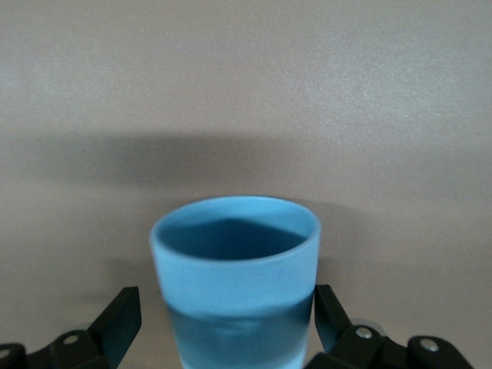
- gap between jaw tips and the light-blue cup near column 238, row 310? Use metres. Just the number.
= 0.049
